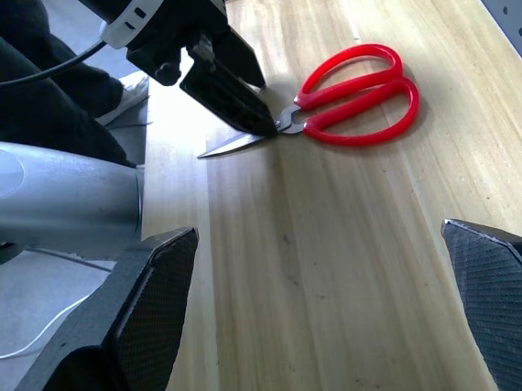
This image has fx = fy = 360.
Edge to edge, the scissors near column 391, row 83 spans 8.5 centimetres.
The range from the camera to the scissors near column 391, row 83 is 25.3 centimetres.
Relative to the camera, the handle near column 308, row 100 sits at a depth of 26.6 centimetres.
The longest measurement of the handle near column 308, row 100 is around 7.3 centimetres.
